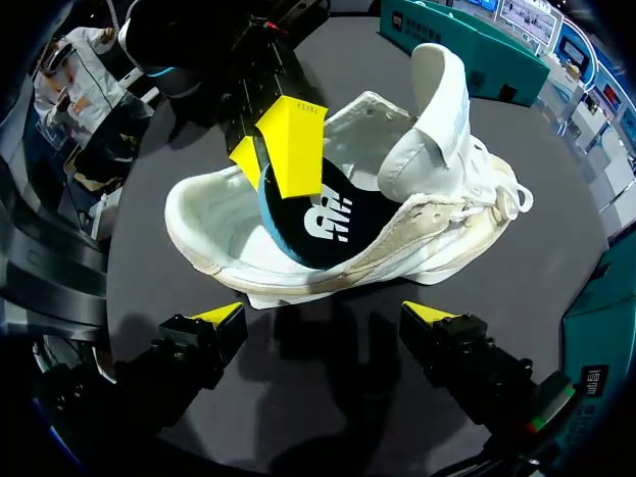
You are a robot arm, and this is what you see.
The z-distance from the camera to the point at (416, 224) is 9 centimeters.
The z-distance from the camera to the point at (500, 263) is 17 centimeters.
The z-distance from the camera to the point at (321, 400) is 15 centimeters.
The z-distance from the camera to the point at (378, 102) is 9 centimeters.
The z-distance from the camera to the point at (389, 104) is 10 centimeters.
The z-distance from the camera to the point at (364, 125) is 11 centimeters.
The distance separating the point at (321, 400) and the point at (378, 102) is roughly 22 centimeters.
